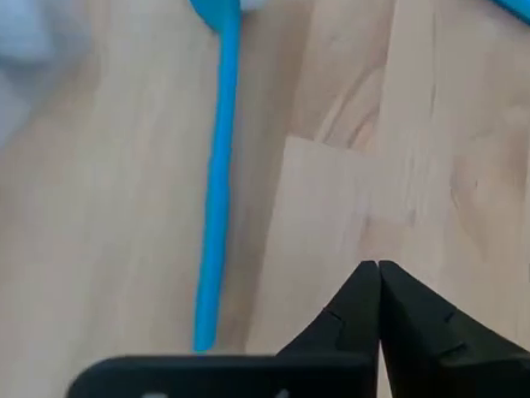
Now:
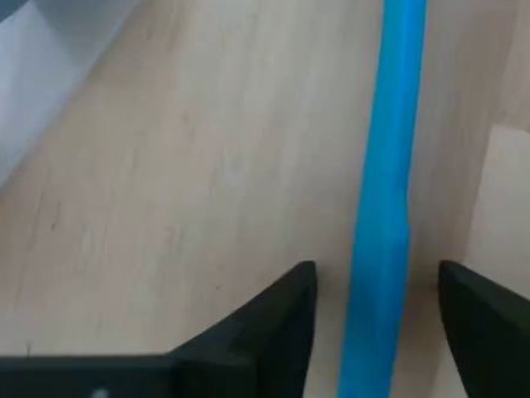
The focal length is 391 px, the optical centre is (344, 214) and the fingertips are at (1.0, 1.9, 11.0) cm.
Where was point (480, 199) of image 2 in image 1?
[279, 190]
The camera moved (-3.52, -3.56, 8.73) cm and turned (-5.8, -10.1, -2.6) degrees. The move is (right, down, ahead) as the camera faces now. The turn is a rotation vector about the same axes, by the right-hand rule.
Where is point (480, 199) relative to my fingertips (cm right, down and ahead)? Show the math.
In image 1: (279, 190)
Lens distortion: small
Without the rotation = (279, 190) rotated by (5.8, 10.1, 2.6) degrees = (350, 149)
Shift in x = 350 - 480 = -130 px
Pixels from centre = 350 - 344 = 6 px
Depth = (focal length * move right - pixels from centre * move ahead) / shift = (391 * (-3.52) - 6 * 8.73) / (-130) = (-1376.32 - 52.38) / (-130) = -1428.7 / (-130) = 11.0 cm
Right of the camera = (x - centre x) * depth / focal length = (480 - 344) * 11.0 / 391 = 3.8 cm
Down from the camera = (y - centre y) * depth / focal length = (199 - 214) * 11.0 / 391 = -0.4 cm
From the fingertips = (right, down, depth) - fingertips = (3.8, -0.4, 11.0) - (1.0, 1.9, 11.0) = (2.8, -2.3, 0.0) cm
Would closing now pinch that exact spot? no
